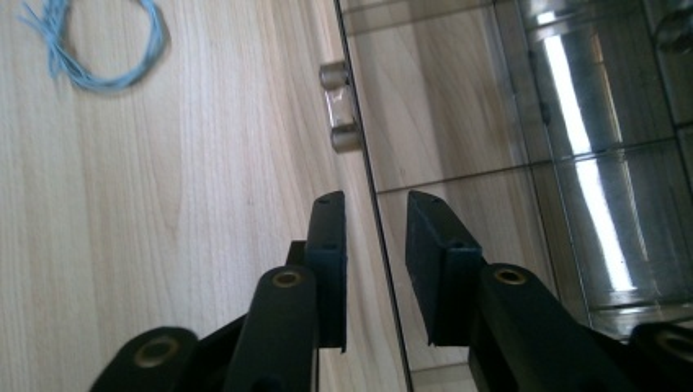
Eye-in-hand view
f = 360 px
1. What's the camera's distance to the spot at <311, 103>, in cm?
17.6 cm.
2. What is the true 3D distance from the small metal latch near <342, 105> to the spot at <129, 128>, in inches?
4.1 in.
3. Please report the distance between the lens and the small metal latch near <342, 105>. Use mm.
177 mm.
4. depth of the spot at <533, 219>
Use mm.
178 mm.
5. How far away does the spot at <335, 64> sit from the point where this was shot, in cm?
17.9 cm.
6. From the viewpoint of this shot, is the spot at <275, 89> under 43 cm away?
Yes.
